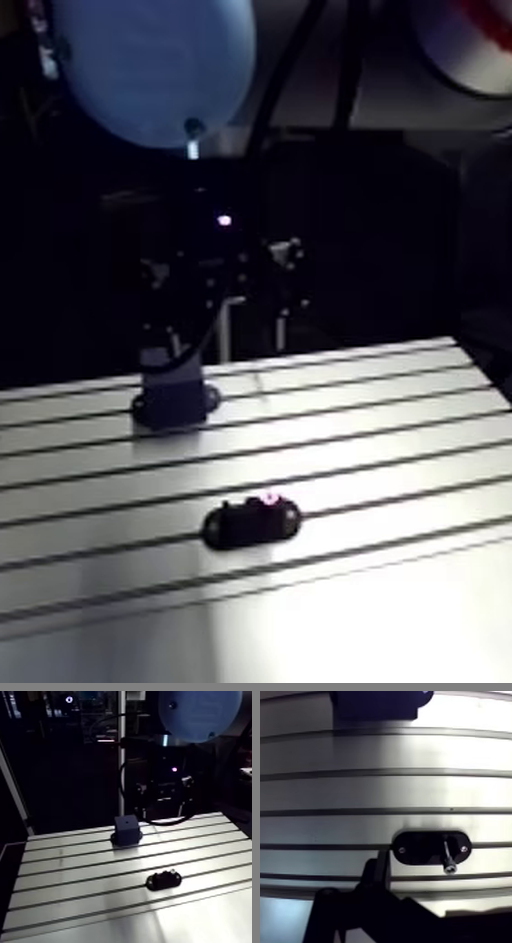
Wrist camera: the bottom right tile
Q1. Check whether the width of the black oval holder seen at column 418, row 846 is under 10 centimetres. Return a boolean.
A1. true

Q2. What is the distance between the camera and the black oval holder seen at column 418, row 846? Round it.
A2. It's 35 centimetres away.

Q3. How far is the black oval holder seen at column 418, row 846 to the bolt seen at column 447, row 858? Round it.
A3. roughly 5 centimetres

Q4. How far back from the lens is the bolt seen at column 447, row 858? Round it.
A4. Maybe 32 centimetres.

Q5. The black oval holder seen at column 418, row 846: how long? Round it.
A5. I'd say 11 centimetres.

